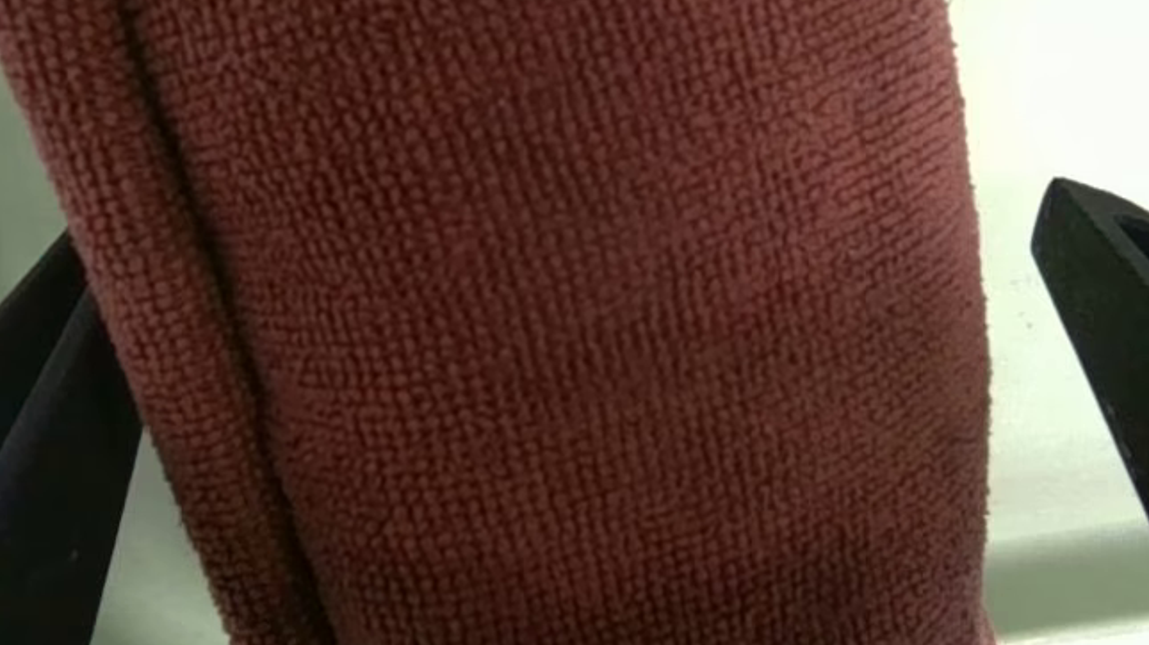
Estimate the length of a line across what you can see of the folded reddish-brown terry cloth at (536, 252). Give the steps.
Real span ~ 7.2 cm
Edges: (106, 322), (968, 182)
Span in pixels = sqrt((968 - 106)**2 + (322 - 182)**2) = 873 px
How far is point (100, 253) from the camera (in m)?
0.087
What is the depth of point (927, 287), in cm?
9.4
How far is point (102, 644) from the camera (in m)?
0.155
